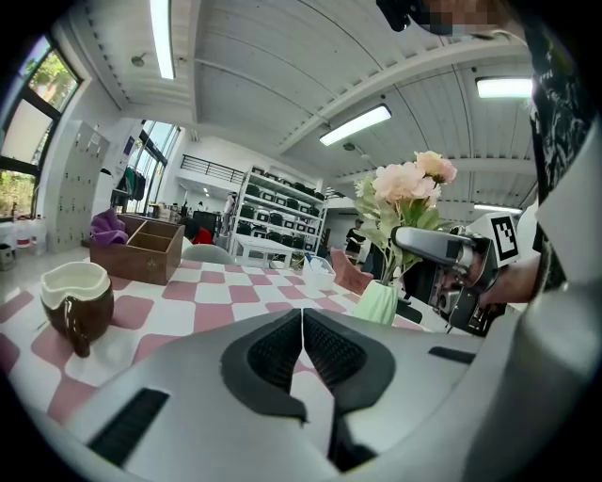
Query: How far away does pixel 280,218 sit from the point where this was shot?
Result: 292 cm
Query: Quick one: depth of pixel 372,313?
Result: 15 cm
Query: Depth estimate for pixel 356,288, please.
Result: 207 cm
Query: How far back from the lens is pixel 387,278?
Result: 17 cm
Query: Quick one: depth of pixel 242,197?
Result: 237 cm
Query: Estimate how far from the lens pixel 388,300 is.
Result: 15 cm
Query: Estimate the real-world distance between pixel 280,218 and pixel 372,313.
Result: 286 cm
